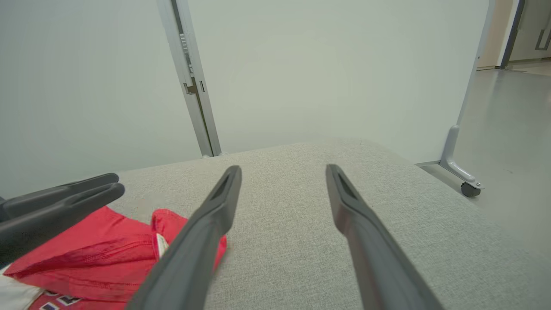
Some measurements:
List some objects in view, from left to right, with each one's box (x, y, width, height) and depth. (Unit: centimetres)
1. white rolling partition: [0, 0, 202, 198], 62.9 cm
2. red cloth: [4, 206, 183, 103], 22.2 cm
3. white rolling partition: [177, 0, 313, 163], 76.2 cm

